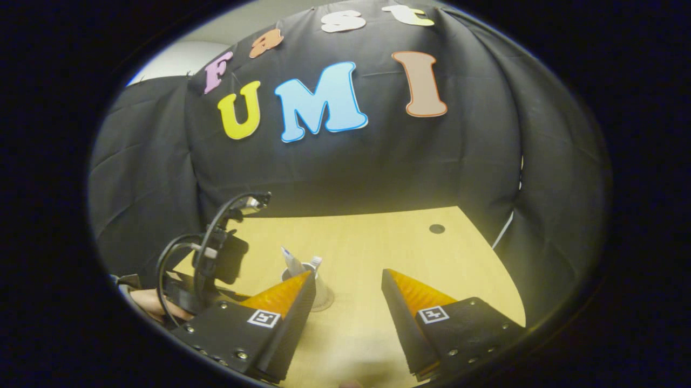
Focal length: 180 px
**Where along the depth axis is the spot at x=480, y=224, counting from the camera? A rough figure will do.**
577mm

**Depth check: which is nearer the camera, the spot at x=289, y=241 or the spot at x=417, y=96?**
the spot at x=417, y=96

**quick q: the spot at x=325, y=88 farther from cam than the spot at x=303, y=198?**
no

